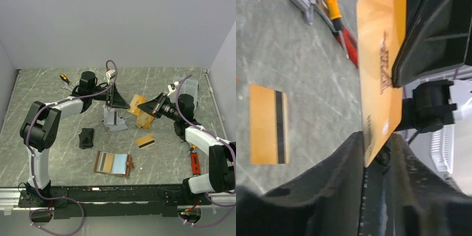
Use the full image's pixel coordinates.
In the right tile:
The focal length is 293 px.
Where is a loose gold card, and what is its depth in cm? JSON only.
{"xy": [268, 124], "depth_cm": 32.2}
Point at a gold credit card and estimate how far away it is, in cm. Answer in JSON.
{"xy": [380, 69], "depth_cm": 15.0}
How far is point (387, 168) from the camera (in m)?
0.57
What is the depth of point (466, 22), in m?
0.21
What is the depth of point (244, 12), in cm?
32.4
